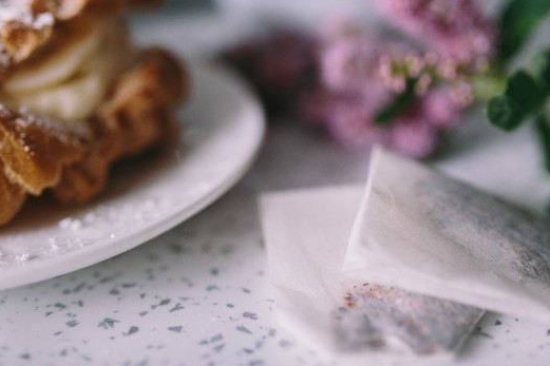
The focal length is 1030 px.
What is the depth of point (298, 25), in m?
0.33
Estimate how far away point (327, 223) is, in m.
0.26
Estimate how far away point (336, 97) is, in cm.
31.7
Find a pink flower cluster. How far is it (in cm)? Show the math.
Location: (381, 64)
Endpoints: (265, 96), (493, 33)
Span in the image = sqrt((493 - 265)^2 + (96 - 33)^2) = 237 px
Actual span ≈ 6.9 cm
Depth = focal length * actual span / span in the image = 1030 * 6.9 / 237 = 30.0 cm
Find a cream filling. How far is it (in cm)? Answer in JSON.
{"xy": [43, 82], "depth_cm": 26.7}
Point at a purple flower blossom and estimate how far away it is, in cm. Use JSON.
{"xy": [433, 11], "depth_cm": 28.5}
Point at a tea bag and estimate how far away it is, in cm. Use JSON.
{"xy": [472, 248], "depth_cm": 23.5}
